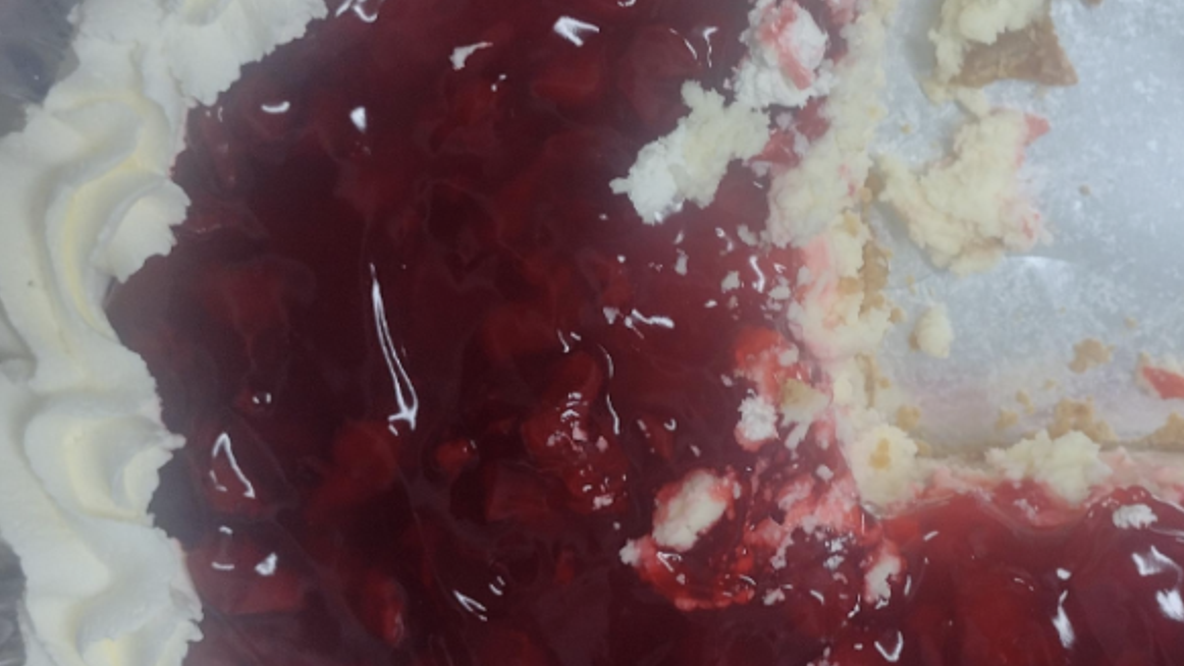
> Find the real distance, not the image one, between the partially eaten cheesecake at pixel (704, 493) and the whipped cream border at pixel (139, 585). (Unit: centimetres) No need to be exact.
8 cm
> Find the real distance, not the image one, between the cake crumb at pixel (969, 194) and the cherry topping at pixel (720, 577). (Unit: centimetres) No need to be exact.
7 cm
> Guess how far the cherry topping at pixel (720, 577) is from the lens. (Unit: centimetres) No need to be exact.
28 cm
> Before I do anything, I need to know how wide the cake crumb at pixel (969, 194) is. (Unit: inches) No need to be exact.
1 in
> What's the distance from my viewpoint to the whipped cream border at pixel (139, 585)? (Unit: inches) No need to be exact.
11 in
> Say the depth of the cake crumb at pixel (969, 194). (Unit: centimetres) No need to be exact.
30 cm
